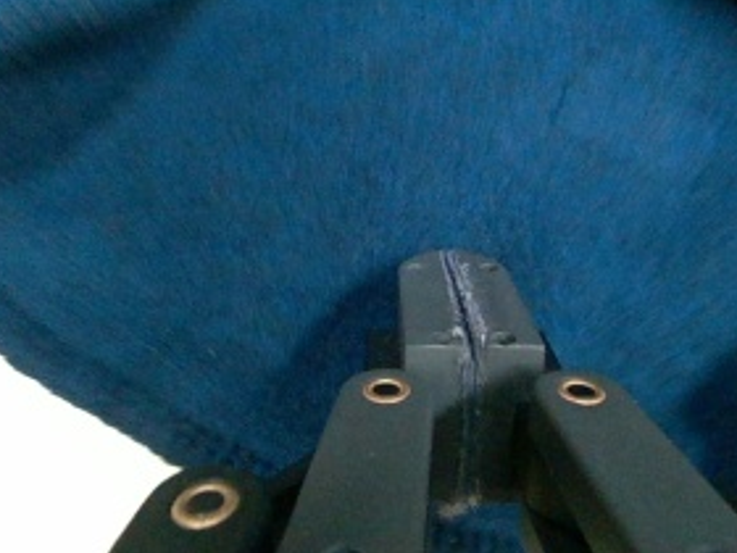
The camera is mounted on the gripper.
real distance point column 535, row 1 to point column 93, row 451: 0.13 meters
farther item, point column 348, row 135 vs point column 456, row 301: point column 348, row 135
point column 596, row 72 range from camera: 0.11 meters
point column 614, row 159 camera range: 0.11 meters
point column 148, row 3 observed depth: 0.10 meters
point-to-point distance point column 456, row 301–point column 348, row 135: 0.04 meters
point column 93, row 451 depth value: 0.12 meters
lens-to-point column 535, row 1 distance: 0.11 meters
